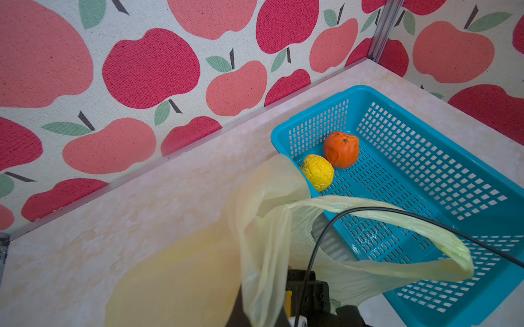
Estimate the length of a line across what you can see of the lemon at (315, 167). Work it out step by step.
Physical span ≈ 6.9 cm
Opposite edges: (306, 156), (329, 184)
Span in the image = √((329 - 306)² + (184 - 156)²) = 36 px
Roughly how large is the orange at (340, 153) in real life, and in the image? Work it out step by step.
Physical span ≈ 7.3 cm
Opposite edges: (339, 168), (342, 132)
Span in the image = √((342 - 339)² + (168 - 132)²) = 36 px
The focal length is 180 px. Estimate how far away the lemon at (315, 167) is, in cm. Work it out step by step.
Distance = focal length × physical span / span in the image = 180 × 6.9 / 36 = 34.5 cm
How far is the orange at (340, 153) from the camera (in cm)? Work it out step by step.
Distance = focal length × physical span / span in the image = 180 × 7.3 / 36 = 36.5 cm
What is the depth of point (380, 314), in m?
0.289
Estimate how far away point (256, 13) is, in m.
0.411
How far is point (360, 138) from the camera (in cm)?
46.0
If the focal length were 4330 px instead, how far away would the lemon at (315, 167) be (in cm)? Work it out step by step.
Distance = focal length × physical span / span in the image = 4330 × 6.9 / 36 = 829.9 cm
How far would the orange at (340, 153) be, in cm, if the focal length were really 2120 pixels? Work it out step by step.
Distance = focal length × physical span / span in the image = 2120 × 7.3 / 36 = 429.9 cm
